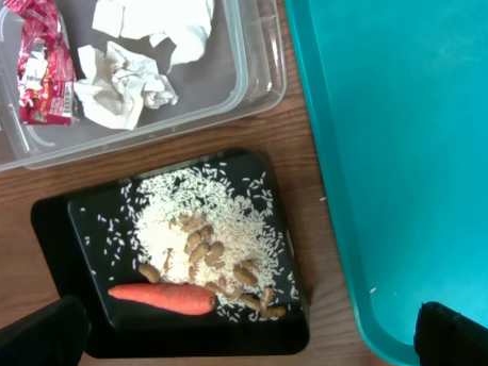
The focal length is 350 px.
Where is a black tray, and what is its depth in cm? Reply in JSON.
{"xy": [139, 330], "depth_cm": 40.4}
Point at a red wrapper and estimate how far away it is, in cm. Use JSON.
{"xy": [46, 78], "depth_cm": 33.0}
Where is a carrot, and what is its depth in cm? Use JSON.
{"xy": [189, 299], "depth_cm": 34.5}
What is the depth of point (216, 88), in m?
0.31
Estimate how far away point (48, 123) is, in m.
0.34
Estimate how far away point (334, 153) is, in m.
0.28
